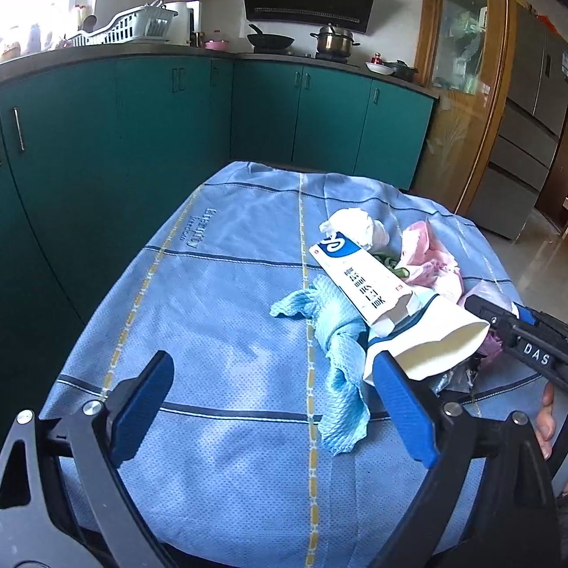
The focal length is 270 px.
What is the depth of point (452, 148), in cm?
108.6
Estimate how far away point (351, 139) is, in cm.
149.5
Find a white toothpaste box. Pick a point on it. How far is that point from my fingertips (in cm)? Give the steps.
Where the fingertips would meet: at (271, 351), depth ≈ 13.1 cm
White toothpaste box: at (381, 296), depth ≈ 18.6 cm
Ahead = object depth − fingertip depth = 18.6 − 13.1 = 5.5 cm
Right of the fingertips ≈ 8.1 cm
Down from the fingertips ≈ -2.3 cm
Distance = √(ahead² + right² + down²) = √(5.5² + 8.1² + (-2.3)²) = 10.1 cm
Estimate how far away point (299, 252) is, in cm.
30.5
